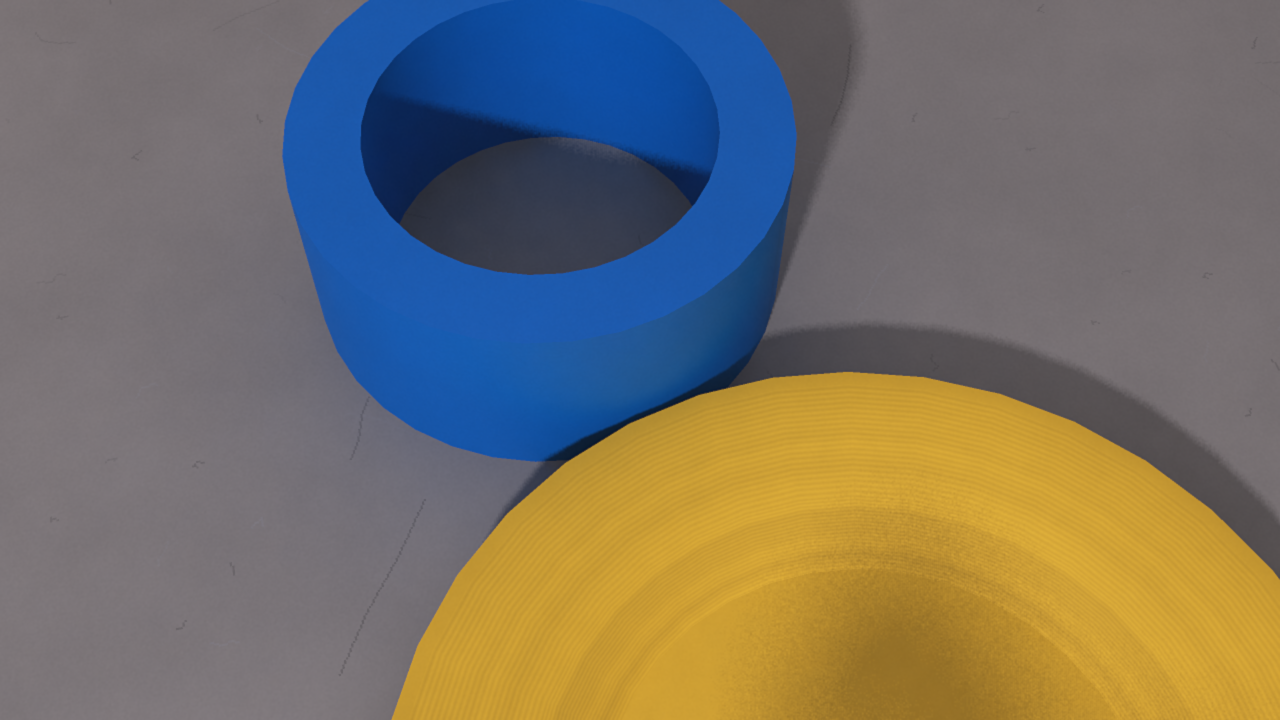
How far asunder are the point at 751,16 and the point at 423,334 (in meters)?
0.155

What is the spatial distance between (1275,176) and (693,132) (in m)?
0.148

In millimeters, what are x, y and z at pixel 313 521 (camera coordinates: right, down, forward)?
(-70, 35, 340)

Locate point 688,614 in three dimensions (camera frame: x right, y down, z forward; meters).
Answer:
(0.010, 0.052, 0.324)

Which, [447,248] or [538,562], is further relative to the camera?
[447,248]

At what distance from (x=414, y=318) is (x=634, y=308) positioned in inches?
1.70

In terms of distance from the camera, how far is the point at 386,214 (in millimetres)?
323

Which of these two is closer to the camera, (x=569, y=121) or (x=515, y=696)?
(x=515, y=696)

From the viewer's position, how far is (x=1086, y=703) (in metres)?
0.315

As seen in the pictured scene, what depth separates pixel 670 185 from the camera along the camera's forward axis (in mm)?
389

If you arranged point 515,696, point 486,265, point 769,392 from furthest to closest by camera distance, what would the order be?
1. point 486,265
2. point 769,392
3. point 515,696

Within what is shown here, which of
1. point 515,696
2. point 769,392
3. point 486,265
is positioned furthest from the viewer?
point 486,265

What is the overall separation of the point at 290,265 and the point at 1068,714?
0.659 feet

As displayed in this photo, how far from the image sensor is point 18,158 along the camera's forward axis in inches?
15.41

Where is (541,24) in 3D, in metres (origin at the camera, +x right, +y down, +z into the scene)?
(-0.023, -0.077, 0.363)

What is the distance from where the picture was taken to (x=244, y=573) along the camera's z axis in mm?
333

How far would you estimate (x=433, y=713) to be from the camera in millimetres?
301

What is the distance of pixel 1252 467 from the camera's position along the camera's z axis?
0.349 m

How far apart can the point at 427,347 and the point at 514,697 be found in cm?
7.1

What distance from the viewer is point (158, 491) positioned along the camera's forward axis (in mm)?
343

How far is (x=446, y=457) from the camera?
0.348m
